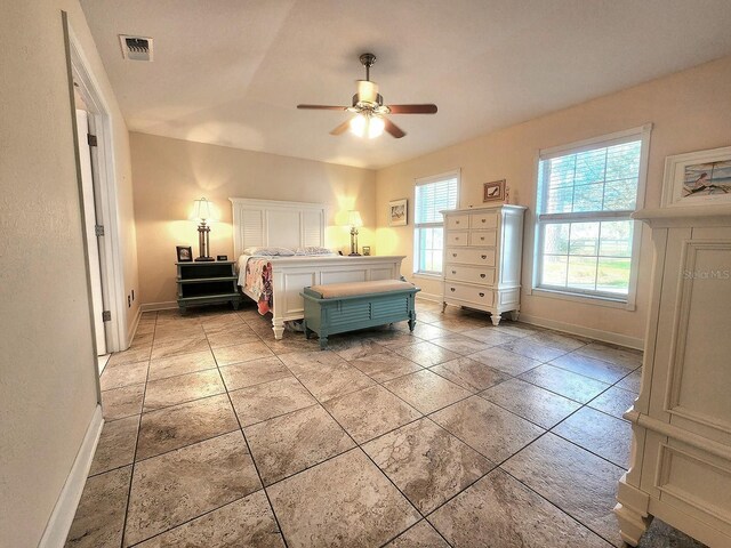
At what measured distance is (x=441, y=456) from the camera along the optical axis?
57.2 inches

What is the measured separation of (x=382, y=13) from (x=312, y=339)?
2719 millimetres

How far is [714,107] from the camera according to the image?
2.41 meters

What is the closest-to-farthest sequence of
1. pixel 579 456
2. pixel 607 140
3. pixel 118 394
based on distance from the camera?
pixel 579 456 < pixel 118 394 < pixel 607 140

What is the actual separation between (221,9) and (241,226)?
3.14m

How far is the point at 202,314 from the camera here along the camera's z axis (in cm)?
417

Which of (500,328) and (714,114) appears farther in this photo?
(500,328)

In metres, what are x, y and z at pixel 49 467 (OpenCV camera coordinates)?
(-1.06, 0.65, 1.03)

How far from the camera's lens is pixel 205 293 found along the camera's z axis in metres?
4.41

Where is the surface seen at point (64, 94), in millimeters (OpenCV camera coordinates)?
(-1465, -876, 1491)

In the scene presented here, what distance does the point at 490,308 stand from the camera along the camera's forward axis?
12.1 feet

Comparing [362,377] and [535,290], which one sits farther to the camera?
[535,290]

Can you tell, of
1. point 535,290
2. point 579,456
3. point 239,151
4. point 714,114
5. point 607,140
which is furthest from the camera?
point 239,151

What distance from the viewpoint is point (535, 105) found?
3.25 m

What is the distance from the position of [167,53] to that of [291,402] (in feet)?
9.38

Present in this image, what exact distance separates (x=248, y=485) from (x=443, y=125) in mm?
4037

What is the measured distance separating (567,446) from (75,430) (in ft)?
7.46

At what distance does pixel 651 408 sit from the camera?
967 millimetres

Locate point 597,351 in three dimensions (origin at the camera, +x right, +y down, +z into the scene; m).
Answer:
(2.16, 0.72, 2.85)

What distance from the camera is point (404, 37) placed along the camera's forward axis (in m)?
2.25

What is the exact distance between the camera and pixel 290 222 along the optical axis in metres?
5.23

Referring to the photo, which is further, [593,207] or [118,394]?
[593,207]

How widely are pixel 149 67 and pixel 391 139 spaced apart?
9.36 ft
